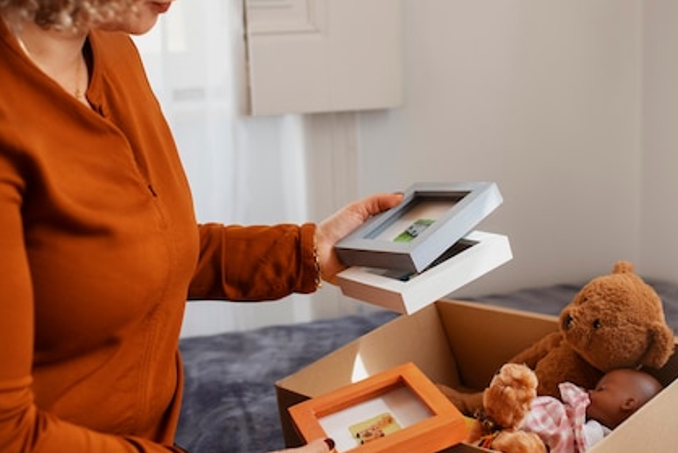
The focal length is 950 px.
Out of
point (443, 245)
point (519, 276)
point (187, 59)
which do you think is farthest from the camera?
point (519, 276)

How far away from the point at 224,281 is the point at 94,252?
0.34m

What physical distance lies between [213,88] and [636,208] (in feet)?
2.92

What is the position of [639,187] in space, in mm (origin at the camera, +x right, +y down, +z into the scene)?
(604, -78, 1917)

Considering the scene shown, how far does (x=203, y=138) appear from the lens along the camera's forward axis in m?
1.68

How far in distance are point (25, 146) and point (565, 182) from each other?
137cm

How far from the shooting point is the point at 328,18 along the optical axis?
1669mm

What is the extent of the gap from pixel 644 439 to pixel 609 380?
17 cm

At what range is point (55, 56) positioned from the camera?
819mm

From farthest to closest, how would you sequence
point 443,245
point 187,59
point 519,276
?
point 519,276 → point 187,59 → point 443,245

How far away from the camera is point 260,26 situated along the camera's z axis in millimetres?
1637

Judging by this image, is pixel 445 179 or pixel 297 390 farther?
pixel 445 179

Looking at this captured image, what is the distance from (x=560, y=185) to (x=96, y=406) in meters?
1.27

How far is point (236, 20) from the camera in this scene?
1638 mm

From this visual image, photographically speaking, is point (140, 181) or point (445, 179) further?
point (445, 179)

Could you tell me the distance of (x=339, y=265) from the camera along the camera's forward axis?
45.4 inches

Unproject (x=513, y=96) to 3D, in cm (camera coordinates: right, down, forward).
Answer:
(34, -25, 185)

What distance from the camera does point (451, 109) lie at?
1.82m

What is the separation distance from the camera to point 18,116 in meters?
0.74

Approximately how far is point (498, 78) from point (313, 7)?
404 millimetres

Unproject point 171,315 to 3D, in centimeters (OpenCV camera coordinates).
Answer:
(-16, 9, 92)

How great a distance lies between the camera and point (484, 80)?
1.83 metres

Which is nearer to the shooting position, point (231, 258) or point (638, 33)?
point (231, 258)
